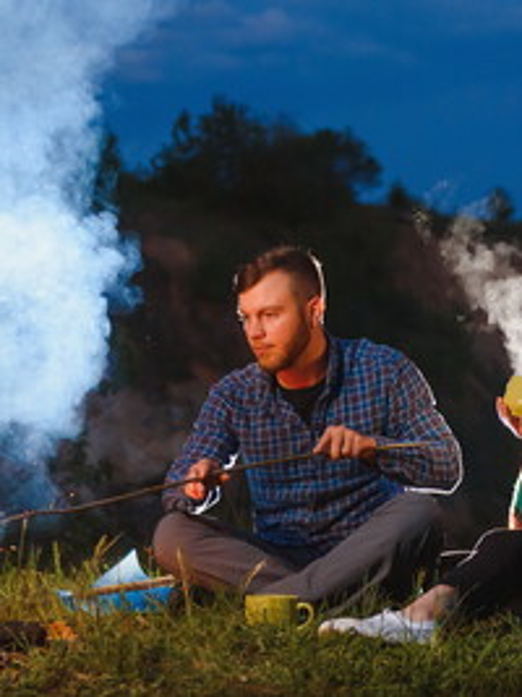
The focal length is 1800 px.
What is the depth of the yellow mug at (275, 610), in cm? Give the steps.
Edges: (244, 610), (314, 610)
Real span: about 22.3 cm
Span in pixels = 314 - 244 = 70 px
Depth = focal length * real span / span in pixels = 1800 * 22.3 / 70 = 573.4 cm
